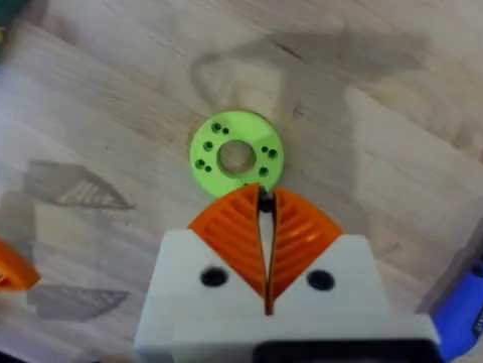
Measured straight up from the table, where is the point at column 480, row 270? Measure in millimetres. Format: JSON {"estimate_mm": 27}
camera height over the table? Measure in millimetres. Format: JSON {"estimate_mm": 350}
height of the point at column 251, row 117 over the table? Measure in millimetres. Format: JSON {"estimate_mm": 18}
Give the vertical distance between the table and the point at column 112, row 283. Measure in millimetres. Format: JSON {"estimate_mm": 0}
